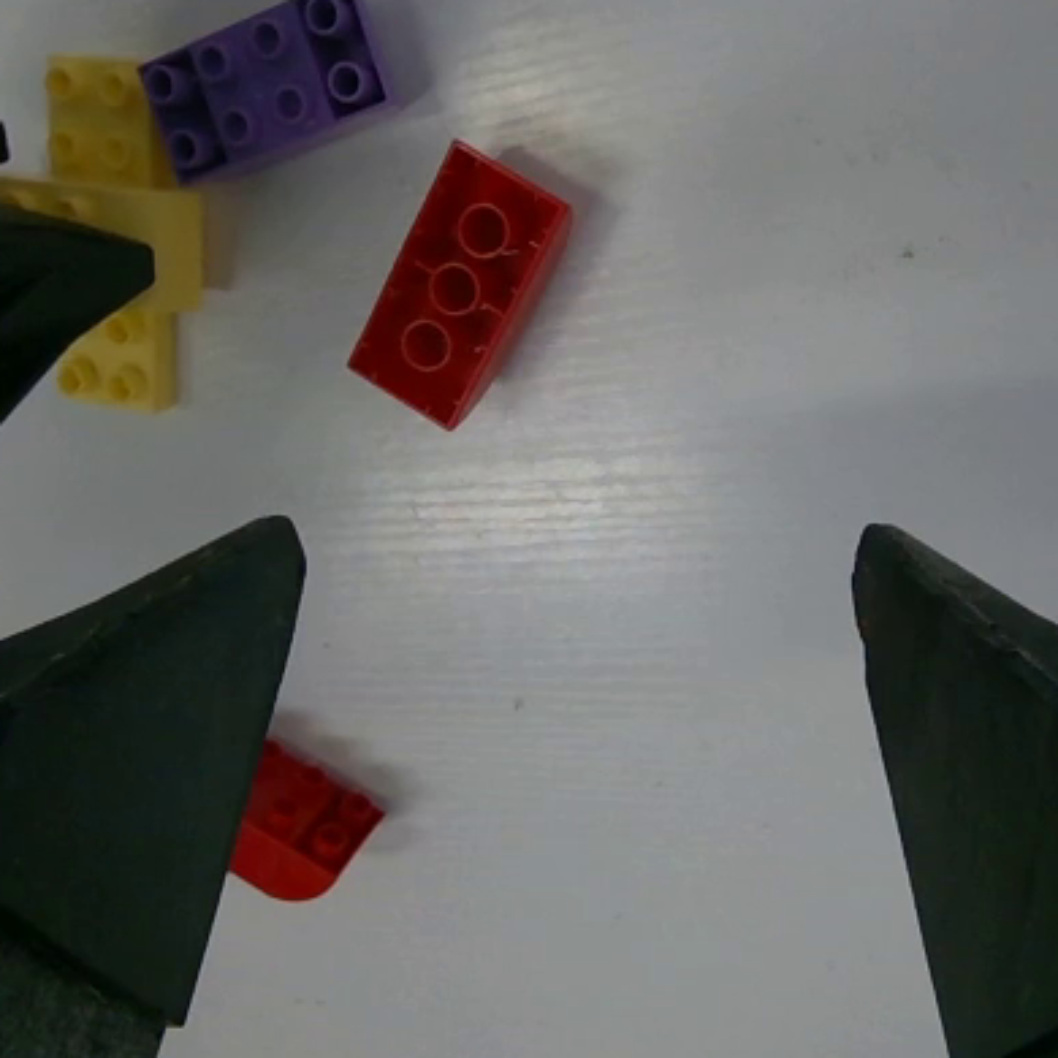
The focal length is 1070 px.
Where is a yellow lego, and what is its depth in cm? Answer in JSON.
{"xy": [104, 142], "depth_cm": 27.1}
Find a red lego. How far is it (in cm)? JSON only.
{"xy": [484, 245], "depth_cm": 25.8}
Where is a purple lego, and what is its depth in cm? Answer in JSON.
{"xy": [253, 93], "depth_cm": 26.1}
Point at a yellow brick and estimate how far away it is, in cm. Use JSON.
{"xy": [164, 218], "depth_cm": 27.4}
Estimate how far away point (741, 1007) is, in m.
0.309
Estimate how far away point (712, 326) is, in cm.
26.6
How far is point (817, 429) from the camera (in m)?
0.265
